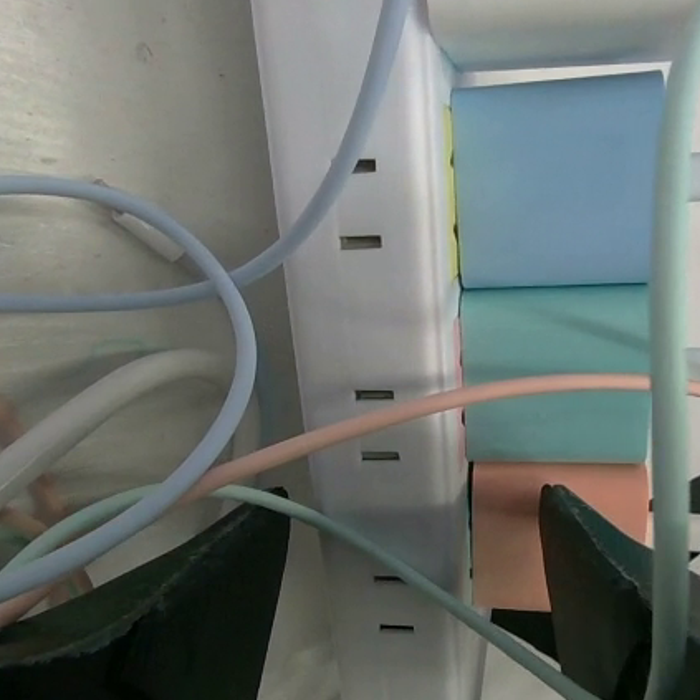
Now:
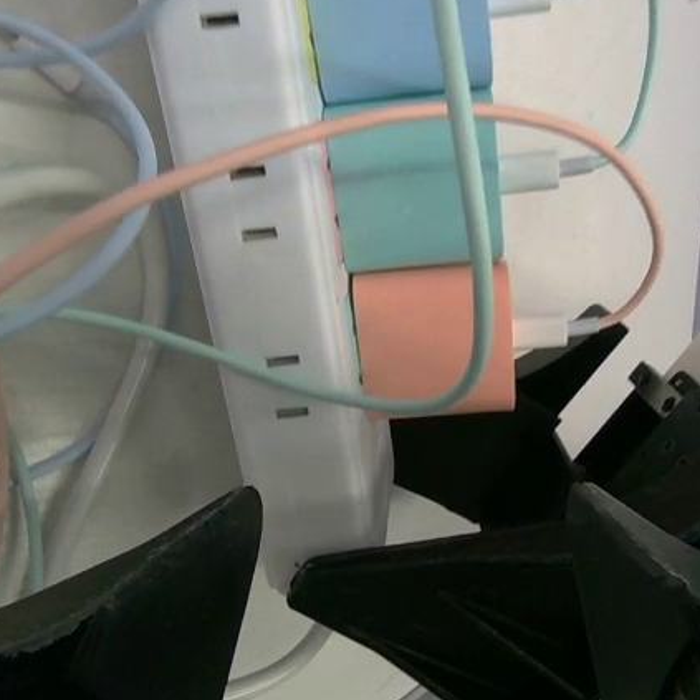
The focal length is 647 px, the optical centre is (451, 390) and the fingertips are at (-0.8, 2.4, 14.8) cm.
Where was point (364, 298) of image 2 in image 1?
[483, 486]
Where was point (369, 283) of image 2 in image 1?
[492, 474]
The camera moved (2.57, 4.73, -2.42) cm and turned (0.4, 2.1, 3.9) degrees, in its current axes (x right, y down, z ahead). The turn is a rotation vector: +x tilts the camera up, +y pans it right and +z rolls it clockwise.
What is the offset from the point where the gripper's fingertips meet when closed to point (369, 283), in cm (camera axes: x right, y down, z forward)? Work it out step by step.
Same point in image 1: (492, 474)
Lens distortion: small
Without the rotation = (492, 474) rotated by (-0.4, -2.1, -3.9) degrees = (474, 476)
Shift in y = 476 - 283 = 193 px
Pixels from centre = 476 - 390 = 86 px
Depth = (focal length · move down - pixels from centre · move ahead) / shift = (647 · 4.73 - 86 · (-2.42)) / 193 = (3060.31 - (-208.12)) / 193 = 3268.43 / 193 = 16.9 cm
Right of the camera = (x - centre x) · depth / focal length = (369 - 451) · 16.9 / 647 = -2.1 cm
Down from the camera = (y - centre y) · depth / focal length = (283 - 390) · 16.9 / 647 = -2.8 cm
Offset = (right, down, depth) - fingertips = (-2.1, -2.8, 16.9) - (-0.8, 2.4, 14.8) = (-1.3, -5.2, 2.1) cm
Would the fingertips close on that exact spot? no
